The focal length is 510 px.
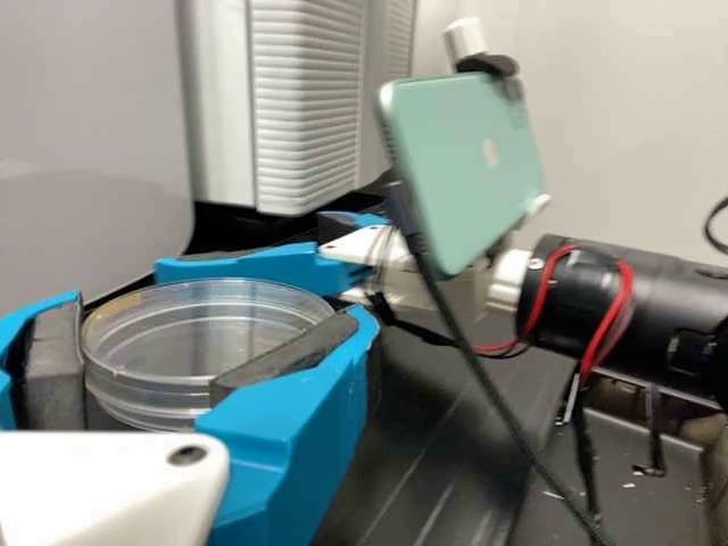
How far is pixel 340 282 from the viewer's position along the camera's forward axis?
273 millimetres

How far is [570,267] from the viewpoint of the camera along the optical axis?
0.23 meters

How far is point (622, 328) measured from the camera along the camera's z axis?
0.719 feet

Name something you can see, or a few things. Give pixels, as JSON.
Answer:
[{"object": "cable", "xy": [489, 388]}, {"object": "dish", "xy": [211, 330]}, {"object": "green phone", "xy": [466, 171]}]

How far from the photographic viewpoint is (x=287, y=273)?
278 mm

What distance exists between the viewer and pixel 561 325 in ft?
0.76

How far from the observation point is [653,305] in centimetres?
21.6

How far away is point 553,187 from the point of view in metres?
0.67

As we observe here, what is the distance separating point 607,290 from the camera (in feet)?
0.73
